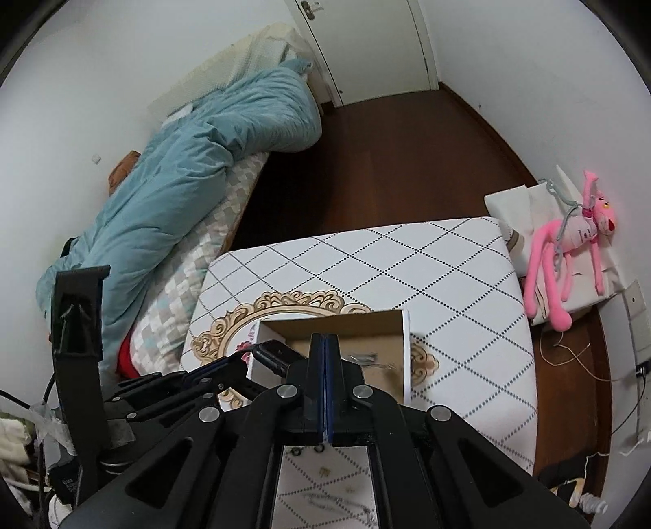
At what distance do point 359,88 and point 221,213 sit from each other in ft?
5.93

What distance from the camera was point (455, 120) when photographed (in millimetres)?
1204

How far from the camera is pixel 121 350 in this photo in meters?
0.40

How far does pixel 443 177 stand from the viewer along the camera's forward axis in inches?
39.28

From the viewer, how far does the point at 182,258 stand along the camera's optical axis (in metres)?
0.53

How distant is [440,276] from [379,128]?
4.710 feet

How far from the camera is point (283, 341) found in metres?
0.35

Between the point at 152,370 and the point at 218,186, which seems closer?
the point at 152,370

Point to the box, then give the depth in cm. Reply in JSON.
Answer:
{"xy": [346, 322], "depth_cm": 28.3}

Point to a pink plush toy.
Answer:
[570, 244]

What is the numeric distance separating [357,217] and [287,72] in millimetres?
1009

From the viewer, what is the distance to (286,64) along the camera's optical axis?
1.20 m

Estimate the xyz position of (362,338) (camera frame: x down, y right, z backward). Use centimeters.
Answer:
(8.0, 5.0, -31.5)

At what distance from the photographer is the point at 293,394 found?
0.259 feet

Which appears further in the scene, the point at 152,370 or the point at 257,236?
the point at 257,236

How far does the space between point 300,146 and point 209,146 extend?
1.794ft

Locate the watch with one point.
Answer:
(277,354)

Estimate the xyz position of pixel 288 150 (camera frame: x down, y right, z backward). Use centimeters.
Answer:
(-53.0, -14.9, -95.6)

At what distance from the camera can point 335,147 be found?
141.7 centimetres

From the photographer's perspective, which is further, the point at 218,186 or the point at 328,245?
the point at 218,186
